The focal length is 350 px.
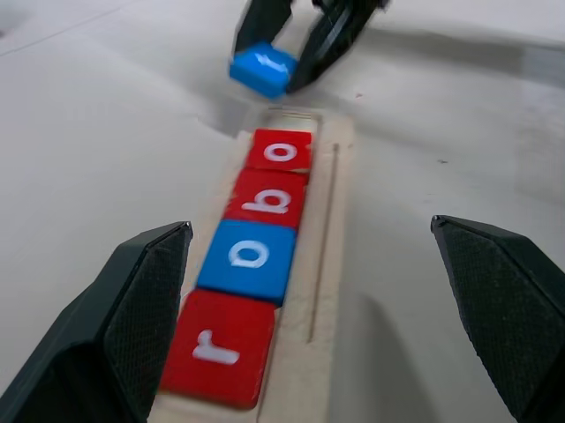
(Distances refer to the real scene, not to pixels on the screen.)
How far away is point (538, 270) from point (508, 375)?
2.3cm

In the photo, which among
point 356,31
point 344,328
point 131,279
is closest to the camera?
point 131,279

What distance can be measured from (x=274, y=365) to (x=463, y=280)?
2.46 inches

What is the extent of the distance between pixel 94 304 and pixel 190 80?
0.21 metres

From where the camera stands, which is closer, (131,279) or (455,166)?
(131,279)

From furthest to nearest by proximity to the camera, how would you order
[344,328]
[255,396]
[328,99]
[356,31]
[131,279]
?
[328,99] → [356,31] → [344,328] → [255,396] → [131,279]

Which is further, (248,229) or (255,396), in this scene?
(248,229)

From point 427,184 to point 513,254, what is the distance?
103mm

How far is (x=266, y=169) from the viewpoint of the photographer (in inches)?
6.40

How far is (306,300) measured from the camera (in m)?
0.13

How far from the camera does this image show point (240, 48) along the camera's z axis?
0.19 m

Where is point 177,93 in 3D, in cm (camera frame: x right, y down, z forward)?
(-6.9, -7.7, 22.4)

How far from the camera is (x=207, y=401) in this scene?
0.10 metres

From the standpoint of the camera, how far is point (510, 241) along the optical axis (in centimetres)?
7.4

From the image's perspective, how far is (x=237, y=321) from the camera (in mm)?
111

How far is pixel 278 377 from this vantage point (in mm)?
108

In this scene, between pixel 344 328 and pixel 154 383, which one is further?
pixel 344 328

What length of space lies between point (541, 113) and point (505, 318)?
204 mm

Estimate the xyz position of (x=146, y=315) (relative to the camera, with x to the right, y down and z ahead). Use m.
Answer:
(-0.028, 0.021, 0.071)

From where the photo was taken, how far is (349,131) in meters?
0.20

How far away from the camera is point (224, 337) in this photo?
0.11 metres

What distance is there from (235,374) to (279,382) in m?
0.02

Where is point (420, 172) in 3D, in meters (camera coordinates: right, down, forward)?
(0.069, -0.020, 0.174)
